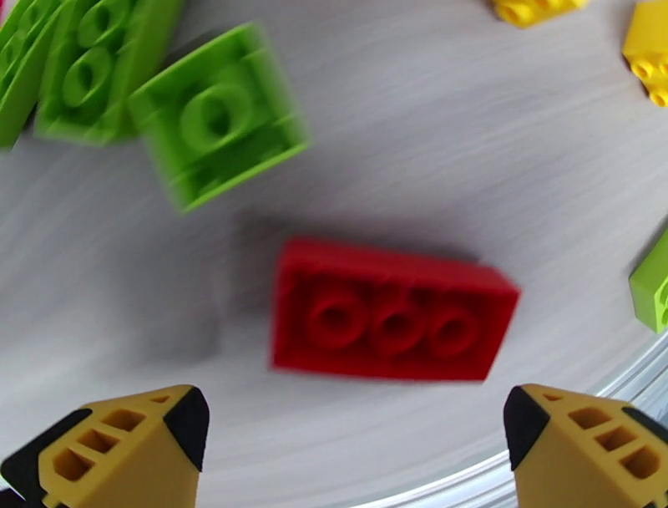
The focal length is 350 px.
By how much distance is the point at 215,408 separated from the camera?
11.4 centimetres

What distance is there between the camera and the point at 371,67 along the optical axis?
0.086m

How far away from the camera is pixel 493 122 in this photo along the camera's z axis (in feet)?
0.304

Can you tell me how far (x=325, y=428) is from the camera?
12.0 centimetres

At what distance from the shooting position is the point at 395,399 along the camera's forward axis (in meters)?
0.119

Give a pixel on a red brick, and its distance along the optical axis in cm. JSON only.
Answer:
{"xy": [388, 313], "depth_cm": 8.5}

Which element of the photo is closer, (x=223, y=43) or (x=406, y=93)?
(x=223, y=43)

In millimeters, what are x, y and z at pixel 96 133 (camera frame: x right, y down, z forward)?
(-59, -28, 64)

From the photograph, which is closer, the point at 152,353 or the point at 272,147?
the point at 272,147

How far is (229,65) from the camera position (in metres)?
0.069

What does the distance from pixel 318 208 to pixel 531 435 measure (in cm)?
8.7

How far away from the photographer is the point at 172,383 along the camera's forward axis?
4.34 inches

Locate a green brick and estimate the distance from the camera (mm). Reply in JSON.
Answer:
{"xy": [214, 125], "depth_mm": 72}

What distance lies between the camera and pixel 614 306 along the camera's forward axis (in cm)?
11.9

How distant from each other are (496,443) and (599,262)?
9.4 centimetres

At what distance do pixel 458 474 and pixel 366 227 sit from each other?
13.4 centimetres

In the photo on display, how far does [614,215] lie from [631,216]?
1.4 centimetres

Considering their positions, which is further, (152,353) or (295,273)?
(152,353)

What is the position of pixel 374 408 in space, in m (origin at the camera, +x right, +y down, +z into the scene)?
(0.012, 0.058, 0.119)
